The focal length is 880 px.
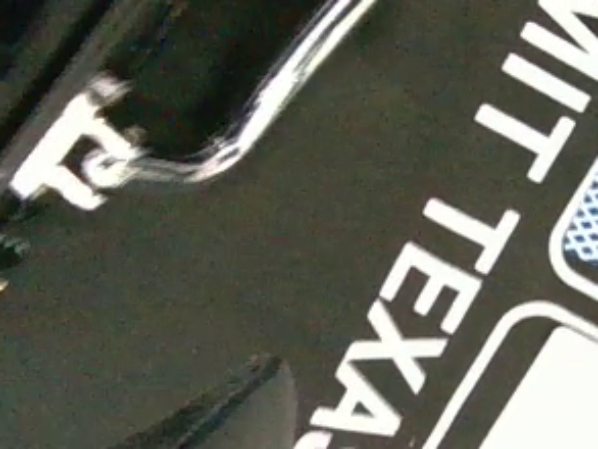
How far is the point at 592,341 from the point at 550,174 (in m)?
0.046

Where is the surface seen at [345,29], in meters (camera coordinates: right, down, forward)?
(0.011, -0.044, 0.203)

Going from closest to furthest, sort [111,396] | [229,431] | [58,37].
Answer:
[229,431], [58,37], [111,396]

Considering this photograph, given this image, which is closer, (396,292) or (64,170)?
(64,170)

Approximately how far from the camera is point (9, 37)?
21.3 cm

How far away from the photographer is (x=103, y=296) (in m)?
0.250

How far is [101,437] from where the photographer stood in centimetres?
26.5

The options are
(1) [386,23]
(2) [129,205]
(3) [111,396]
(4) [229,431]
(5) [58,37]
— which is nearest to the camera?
(4) [229,431]

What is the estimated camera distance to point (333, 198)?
0.735ft

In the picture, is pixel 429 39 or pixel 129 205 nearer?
pixel 429 39

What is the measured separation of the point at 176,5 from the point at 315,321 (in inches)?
3.43

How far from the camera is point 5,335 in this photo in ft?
0.857

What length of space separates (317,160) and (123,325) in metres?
0.072

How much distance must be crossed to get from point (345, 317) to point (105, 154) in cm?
7.3

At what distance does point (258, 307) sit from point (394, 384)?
0.042 metres

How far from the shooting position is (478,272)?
0.220 metres

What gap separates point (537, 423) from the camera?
0.227 metres

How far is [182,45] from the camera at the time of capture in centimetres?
21.7

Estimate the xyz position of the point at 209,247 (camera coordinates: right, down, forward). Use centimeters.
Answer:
(-2.2, 0.6, 23.7)

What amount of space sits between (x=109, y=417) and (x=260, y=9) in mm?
123

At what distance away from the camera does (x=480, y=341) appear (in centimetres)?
22.5

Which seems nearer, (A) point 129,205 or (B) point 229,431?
(B) point 229,431

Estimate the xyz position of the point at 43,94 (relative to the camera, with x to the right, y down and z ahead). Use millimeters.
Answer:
(-49, -26, 195)
